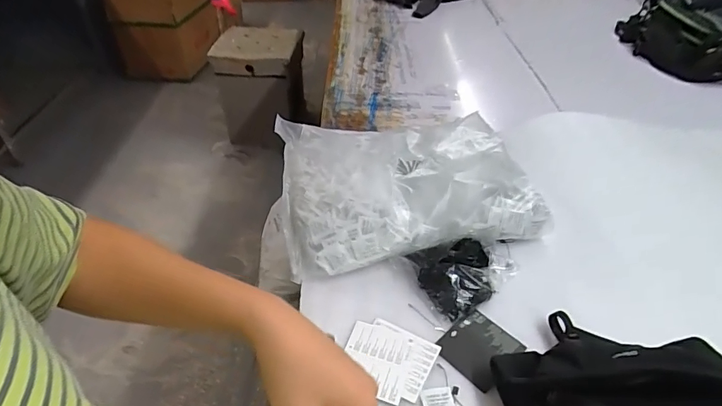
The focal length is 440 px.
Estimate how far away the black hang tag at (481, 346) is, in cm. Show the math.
Edge pixels: (439, 338), (493, 385)
Actual size: about 9.8 cm
Size in the image = sqrt((493 - 439)^2 + (385 - 338)^2) = 72 px
Depth = focal length * actual size / size in the image = 440 * 9.8 / 72 = 59.9 cm
